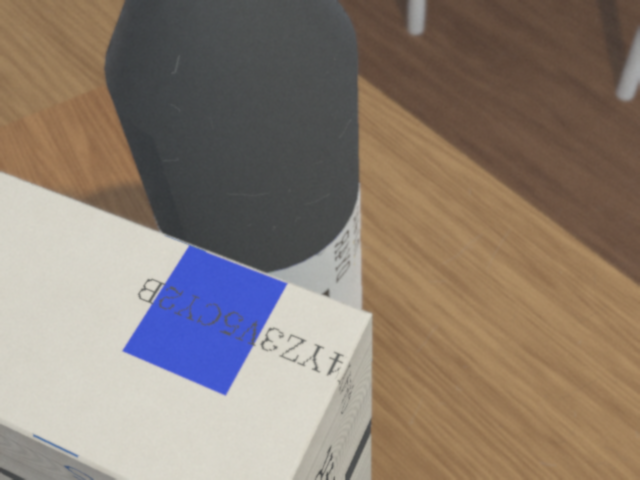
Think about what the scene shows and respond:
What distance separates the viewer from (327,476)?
0.652ft

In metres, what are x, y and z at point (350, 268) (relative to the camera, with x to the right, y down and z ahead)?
(0.014, 0.013, 0.385)

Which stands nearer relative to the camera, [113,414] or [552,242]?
[113,414]

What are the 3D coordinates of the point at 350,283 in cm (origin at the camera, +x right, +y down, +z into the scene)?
(1.4, 2.0, 39.6)

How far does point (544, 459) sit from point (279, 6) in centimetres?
29.7

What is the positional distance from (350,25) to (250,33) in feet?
0.17

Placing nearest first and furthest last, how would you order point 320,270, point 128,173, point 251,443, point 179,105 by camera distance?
point 251,443, point 179,105, point 320,270, point 128,173

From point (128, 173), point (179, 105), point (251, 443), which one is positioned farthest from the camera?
point (128, 173)

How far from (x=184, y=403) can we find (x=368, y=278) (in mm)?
353

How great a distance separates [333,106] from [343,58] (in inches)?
0.66

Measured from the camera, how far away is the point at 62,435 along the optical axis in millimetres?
170

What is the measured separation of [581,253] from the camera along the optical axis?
1.716ft

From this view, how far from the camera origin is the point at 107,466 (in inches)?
6.53

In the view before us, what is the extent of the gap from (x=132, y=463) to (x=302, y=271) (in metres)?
0.19

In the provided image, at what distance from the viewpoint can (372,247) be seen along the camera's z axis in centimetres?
53.2

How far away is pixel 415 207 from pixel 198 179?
27.4 centimetres

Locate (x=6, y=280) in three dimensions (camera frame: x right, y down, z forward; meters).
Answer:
(-0.068, 0.009, 0.190)

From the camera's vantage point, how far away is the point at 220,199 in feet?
0.99

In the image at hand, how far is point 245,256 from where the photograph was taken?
1.087ft

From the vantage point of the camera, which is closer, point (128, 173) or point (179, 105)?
point (179, 105)

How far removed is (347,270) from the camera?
1.252 feet

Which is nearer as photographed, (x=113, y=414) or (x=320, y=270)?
(x=113, y=414)

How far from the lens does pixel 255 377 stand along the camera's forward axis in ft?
0.57
